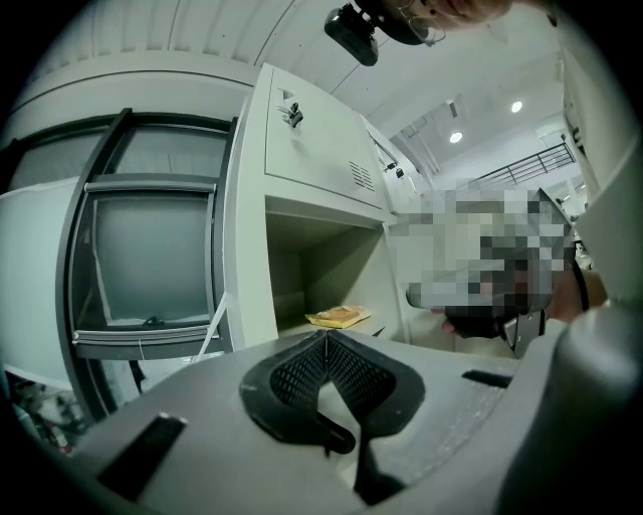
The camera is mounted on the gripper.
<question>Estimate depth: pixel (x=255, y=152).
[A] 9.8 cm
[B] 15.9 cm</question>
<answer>B</answer>
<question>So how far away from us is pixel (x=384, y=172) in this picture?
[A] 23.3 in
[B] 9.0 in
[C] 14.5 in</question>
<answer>C</answer>
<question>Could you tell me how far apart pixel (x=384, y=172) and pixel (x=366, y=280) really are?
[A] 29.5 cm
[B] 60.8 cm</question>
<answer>A</answer>
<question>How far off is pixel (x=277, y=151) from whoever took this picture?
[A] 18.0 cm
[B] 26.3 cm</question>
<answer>A</answer>
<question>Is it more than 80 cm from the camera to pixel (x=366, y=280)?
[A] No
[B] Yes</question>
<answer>A</answer>
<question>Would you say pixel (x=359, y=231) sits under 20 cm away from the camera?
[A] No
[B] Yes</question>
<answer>A</answer>
